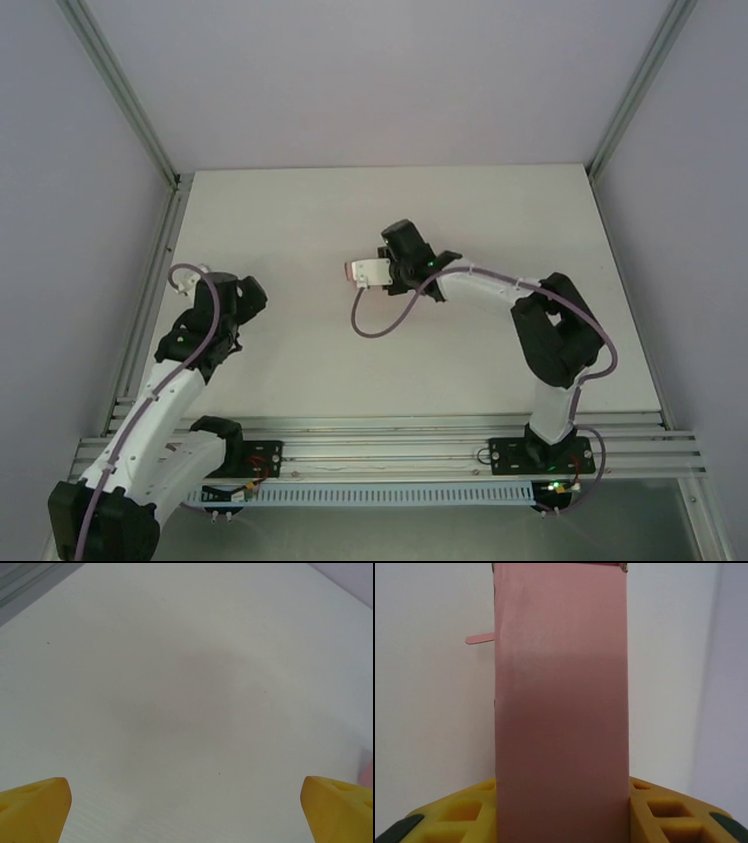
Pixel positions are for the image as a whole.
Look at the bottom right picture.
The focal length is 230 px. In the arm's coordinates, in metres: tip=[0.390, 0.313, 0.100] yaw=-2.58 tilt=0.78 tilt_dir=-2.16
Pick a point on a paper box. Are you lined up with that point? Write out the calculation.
Paper box: at (561, 691)
Spot straight below the gripper: (485, 742)
Gap right in the picture ≈ -0.016 m (measured in the arm's xy plane; from this camera angle, the point appears right of the landing spot)
Gap up in the picture ≈ 0.043 m
Picture right, in the arm's axes = (cos(yaw), sin(yaw)) = (cos(-2.58), sin(-2.58)) = (-0.846, -0.533)
Picture up, in the arm's axes = (-sin(yaw), cos(yaw)) = (0.533, -0.846)
Move = gap right × picture right + gap up × picture up = -0.016 × (-0.846, -0.533) + 0.043 × (0.533, -0.846) = (0.036, -0.028) m
Target = tip + move = (0.390, 0.313) + (0.036, -0.028) = (0.426, 0.285) m
Distance to move = √(0.036² + (-0.028)²) = 0.046 m
Lined up (within 0.02 m)? 0.046 ≥ 0.02, so no
